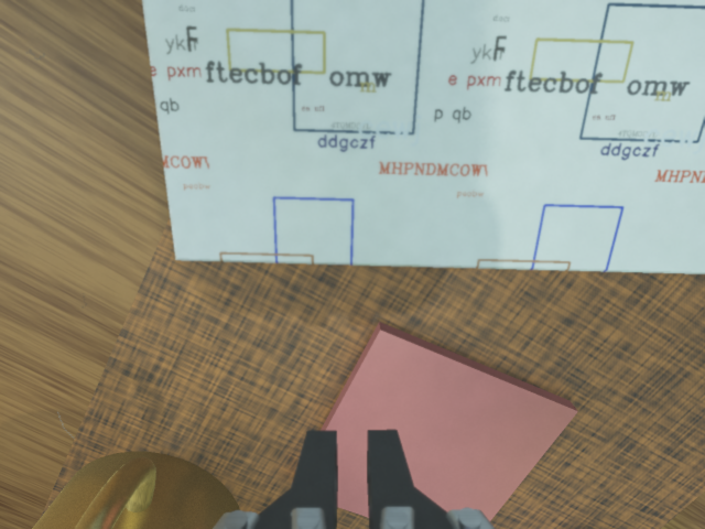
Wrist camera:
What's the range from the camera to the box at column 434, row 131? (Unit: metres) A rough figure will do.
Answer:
Around 0.09m.
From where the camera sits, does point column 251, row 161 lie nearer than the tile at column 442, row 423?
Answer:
Yes.
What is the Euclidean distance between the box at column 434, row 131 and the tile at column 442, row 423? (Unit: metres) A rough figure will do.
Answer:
Around 0.13m.
